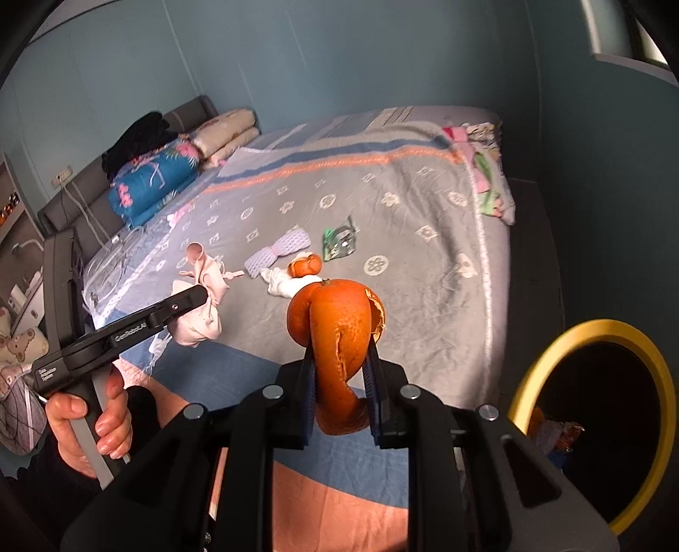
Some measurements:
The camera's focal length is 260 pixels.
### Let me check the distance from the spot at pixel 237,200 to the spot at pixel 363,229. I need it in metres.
roughly 0.549 metres

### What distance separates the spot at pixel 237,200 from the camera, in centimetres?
Depth: 85.0 centimetres.

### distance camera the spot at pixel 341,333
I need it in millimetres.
That's 106 millimetres.

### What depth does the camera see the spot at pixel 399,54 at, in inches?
It's about 43.1 inches away.

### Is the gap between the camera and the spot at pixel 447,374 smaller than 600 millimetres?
yes

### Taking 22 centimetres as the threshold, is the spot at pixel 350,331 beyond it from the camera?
no

